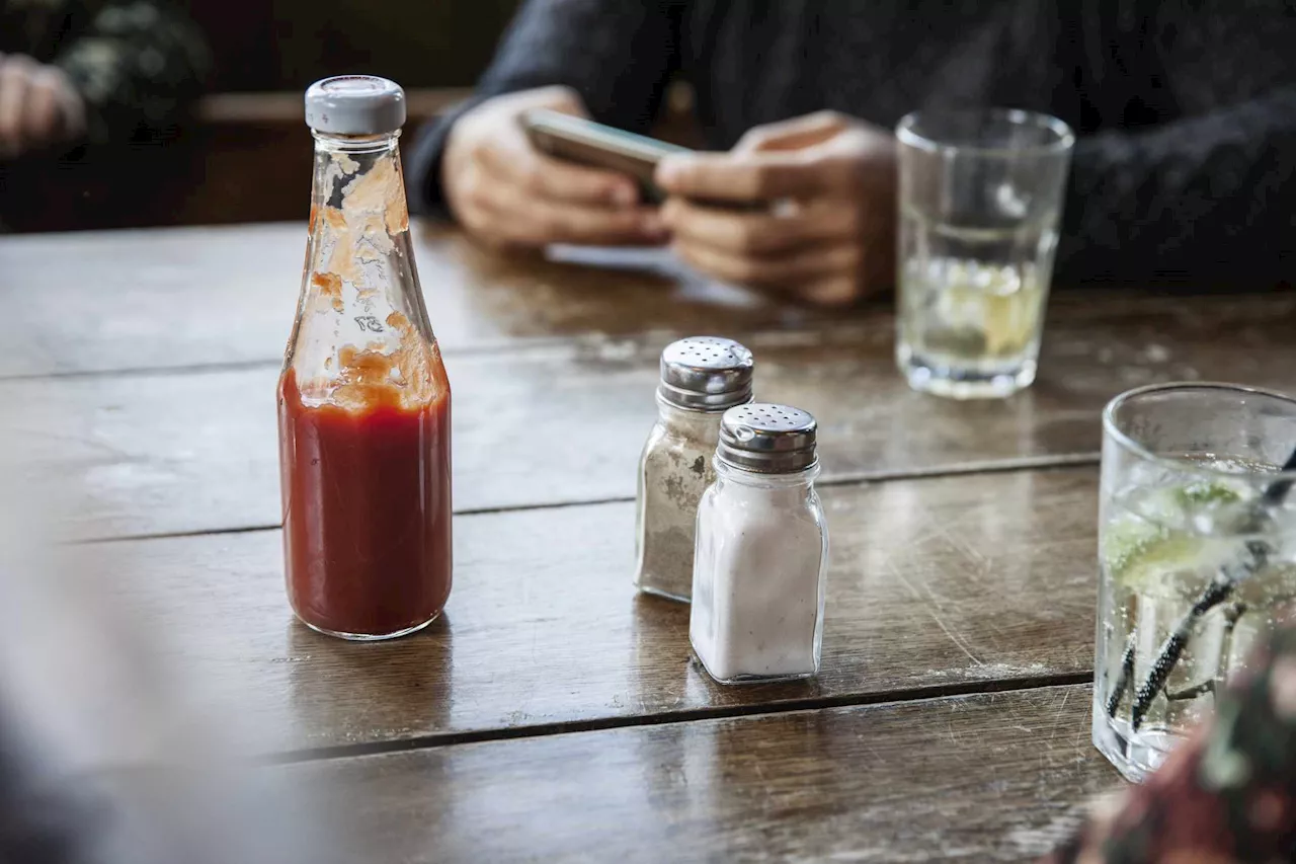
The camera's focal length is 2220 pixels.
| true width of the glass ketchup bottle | 5.9 cm |
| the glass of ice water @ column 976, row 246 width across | 7.3 cm |
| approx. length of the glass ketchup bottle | 19.7 cm |
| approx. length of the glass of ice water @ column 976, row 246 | 14.1 cm |
